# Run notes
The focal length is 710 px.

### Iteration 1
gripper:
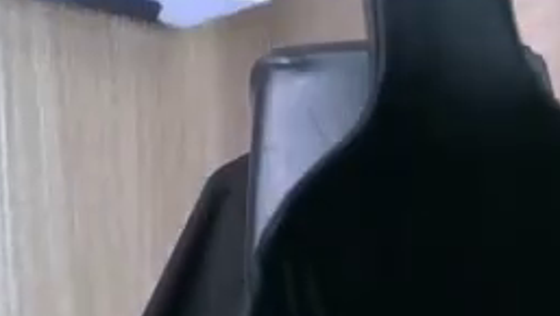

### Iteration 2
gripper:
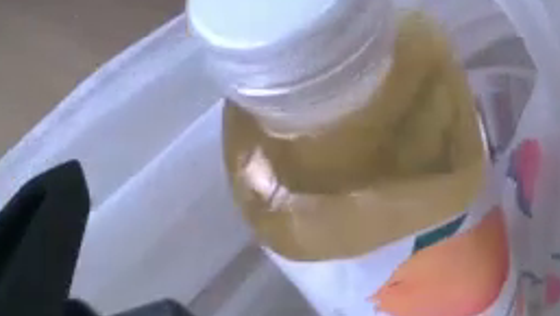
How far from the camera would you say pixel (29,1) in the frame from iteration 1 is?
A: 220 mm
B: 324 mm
B

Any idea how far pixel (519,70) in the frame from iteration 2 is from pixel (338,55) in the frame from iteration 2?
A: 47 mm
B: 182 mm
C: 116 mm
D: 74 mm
B

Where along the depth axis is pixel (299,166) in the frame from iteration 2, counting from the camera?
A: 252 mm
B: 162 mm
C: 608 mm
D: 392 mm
B

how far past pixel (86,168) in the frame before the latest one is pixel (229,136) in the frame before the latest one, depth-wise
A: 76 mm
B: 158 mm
A

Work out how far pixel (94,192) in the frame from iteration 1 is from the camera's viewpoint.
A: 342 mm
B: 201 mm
A

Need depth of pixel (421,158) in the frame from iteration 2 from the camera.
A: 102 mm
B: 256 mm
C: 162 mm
C

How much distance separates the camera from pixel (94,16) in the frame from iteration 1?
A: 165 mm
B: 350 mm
B

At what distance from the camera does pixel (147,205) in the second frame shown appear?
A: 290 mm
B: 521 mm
A

